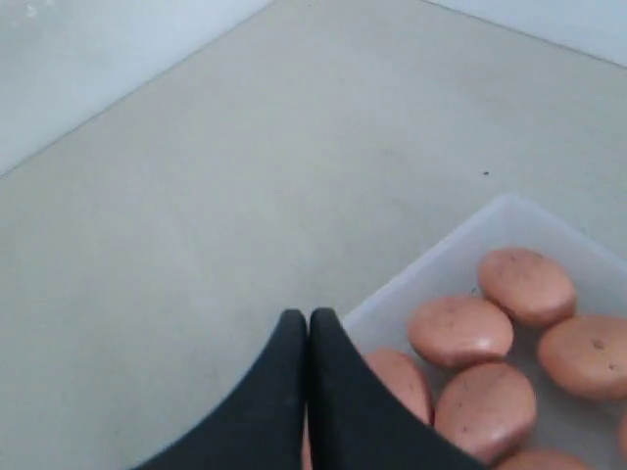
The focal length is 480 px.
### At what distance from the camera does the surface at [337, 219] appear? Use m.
Estimated at 0.425 m.

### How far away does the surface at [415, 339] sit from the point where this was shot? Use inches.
Approximately 11.6 in.

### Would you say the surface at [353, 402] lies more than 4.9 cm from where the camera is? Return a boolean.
true

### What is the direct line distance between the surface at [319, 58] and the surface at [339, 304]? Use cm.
They're about 37.0 cm apart.

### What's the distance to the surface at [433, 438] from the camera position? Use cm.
Depth: 6.8 cm.

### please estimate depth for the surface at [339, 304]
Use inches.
About 14.5 in from the camera.

